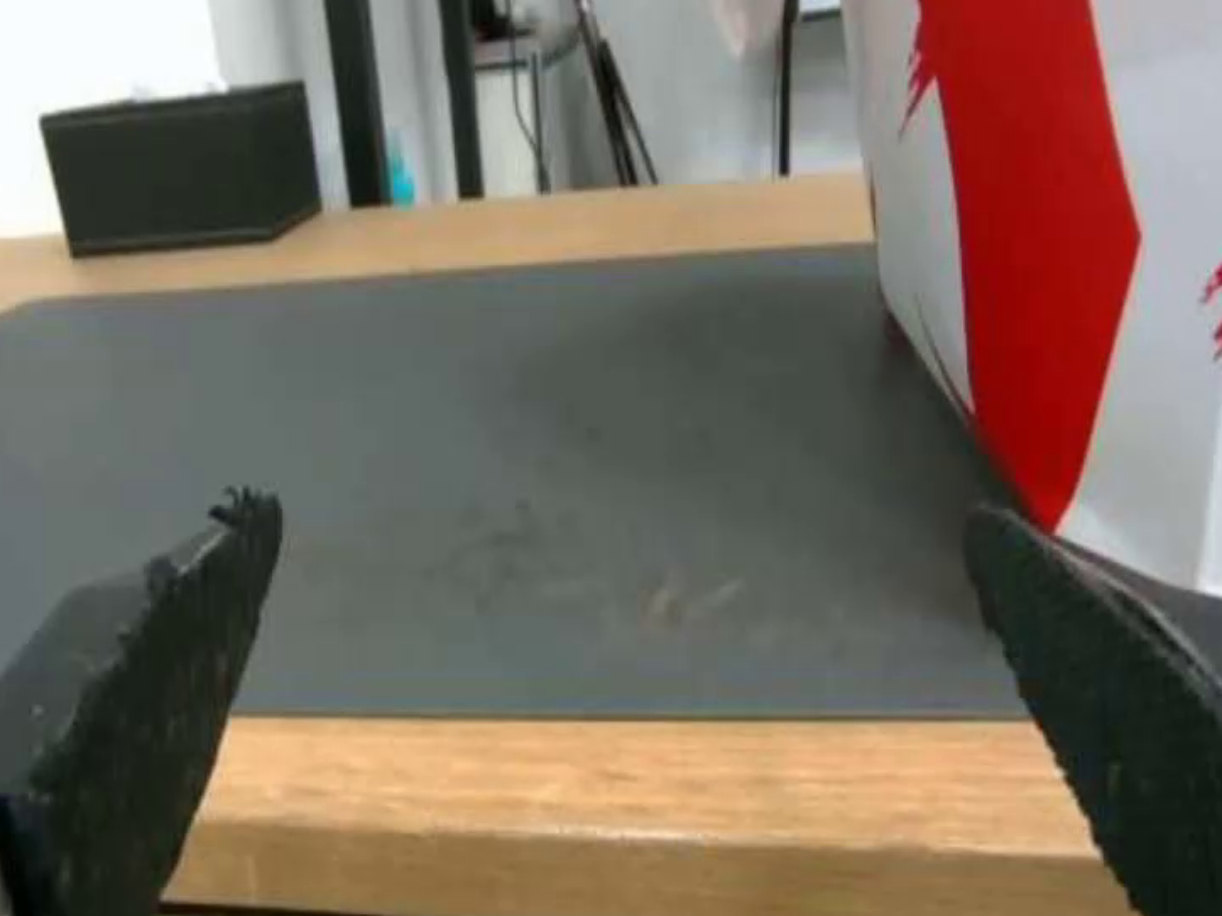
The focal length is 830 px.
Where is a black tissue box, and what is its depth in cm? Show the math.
Position in the image: (198, 169)
Endpoints: (56, 187), (313, 157)
Size in pixels = sqrt((313 - 56)^2 + (187 - 157)^2) = 259 px
Actual size: about 22.8 cm
Distance from the camera = focal length * actual size / size in pixels = 830 * 22.8 / 259 = 73.1 cm
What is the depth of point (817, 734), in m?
0.215
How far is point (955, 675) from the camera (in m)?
0.226
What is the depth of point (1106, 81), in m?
0.186
